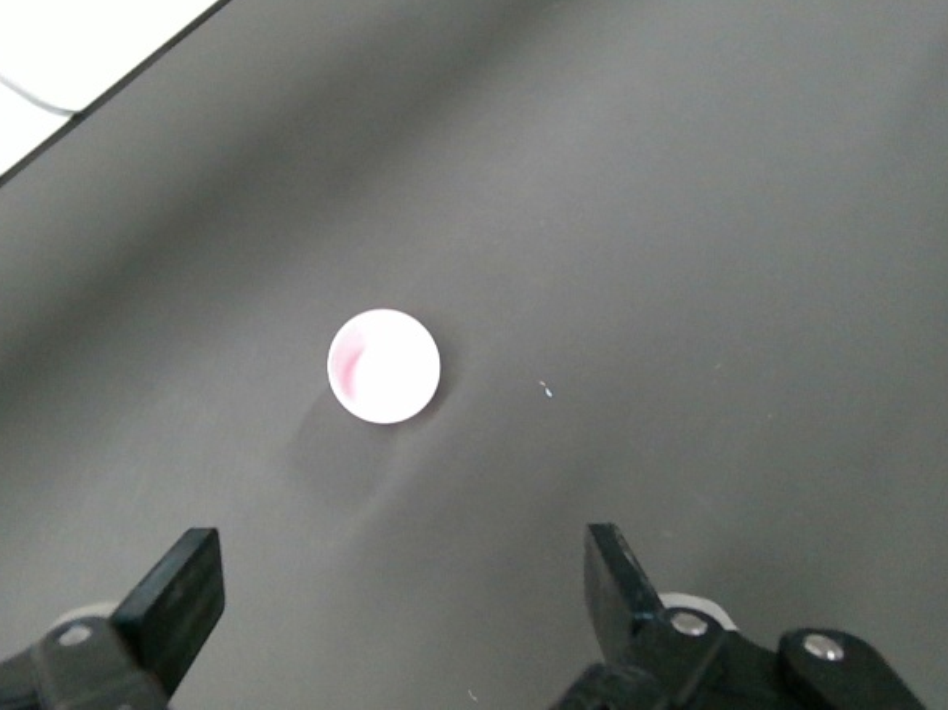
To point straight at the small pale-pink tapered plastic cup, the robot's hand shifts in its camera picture up.
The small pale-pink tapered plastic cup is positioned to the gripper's left.
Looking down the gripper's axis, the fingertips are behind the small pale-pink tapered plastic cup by 292 millimeters.
